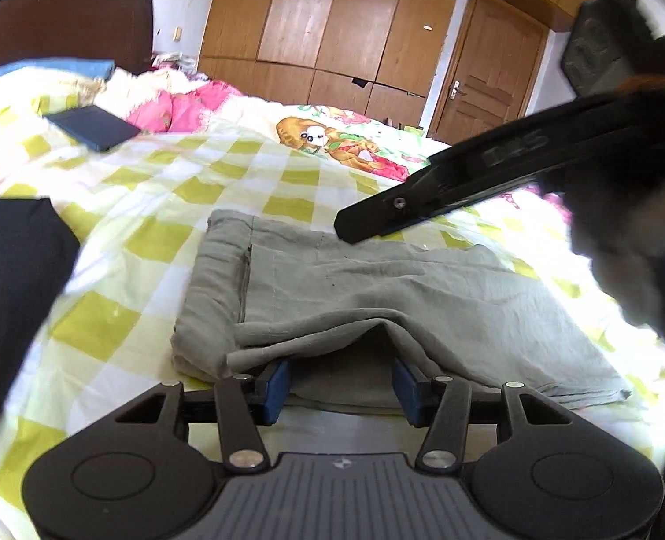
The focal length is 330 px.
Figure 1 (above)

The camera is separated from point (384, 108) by 2108 millimeters.
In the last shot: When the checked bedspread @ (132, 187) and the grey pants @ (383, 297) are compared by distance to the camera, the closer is the grey pants.
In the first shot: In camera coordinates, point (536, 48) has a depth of 2144 millimeters.
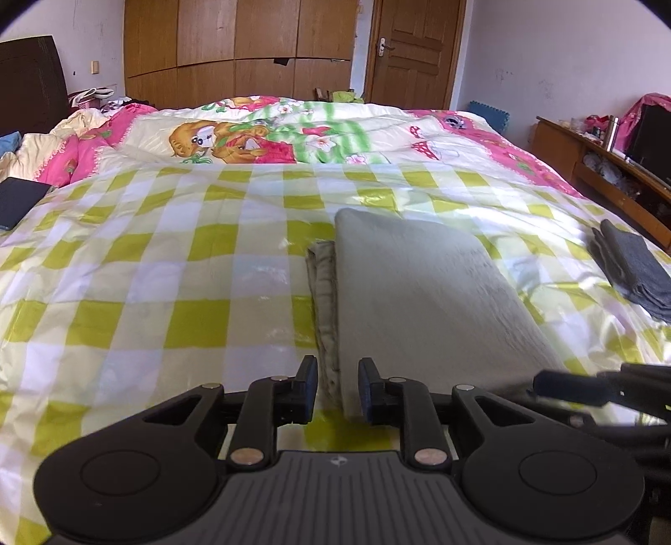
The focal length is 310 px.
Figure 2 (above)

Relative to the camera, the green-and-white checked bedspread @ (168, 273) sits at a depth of 281 millimeters.
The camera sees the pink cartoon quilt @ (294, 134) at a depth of 653 millimeters.
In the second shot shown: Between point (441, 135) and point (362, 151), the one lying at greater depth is point (441, 135).
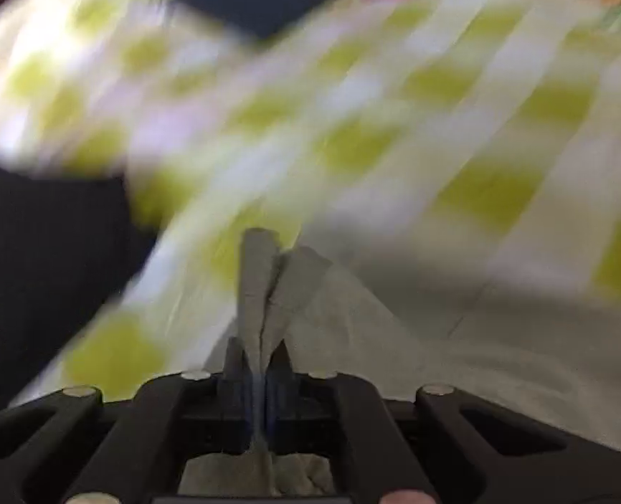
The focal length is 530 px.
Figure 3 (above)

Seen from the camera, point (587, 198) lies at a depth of 285 millimeters.
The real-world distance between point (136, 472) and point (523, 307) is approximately 218 millimeters.
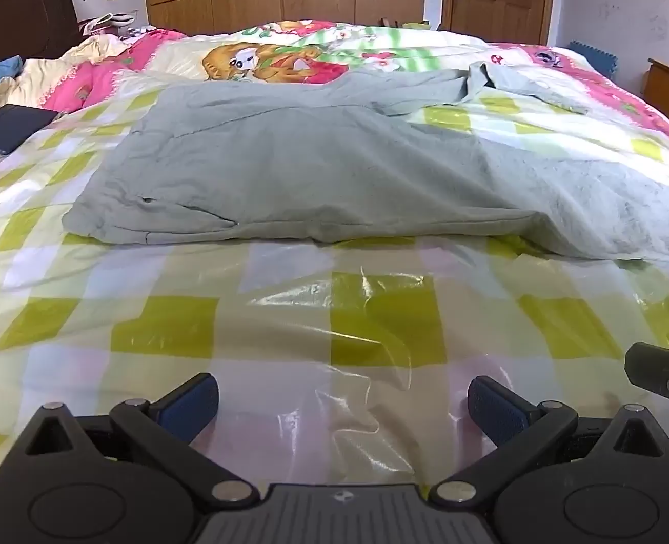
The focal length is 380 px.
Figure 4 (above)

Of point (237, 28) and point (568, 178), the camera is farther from point (237, 28).
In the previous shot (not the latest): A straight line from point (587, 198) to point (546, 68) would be 158 millimeters long.
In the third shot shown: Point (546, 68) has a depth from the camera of 388 millimeters.
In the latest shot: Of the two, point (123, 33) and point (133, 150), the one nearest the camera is point (133, 150).
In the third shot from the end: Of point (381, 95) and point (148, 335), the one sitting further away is point (381, 95).
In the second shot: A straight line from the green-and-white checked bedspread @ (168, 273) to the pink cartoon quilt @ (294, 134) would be 509 millimeters long.
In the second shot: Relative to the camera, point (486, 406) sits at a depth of 84 millimeters.
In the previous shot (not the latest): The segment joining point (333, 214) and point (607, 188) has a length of 173 millimeters.
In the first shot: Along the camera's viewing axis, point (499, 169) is 102 millimeters out.
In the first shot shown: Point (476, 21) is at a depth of 2073 millimeters.
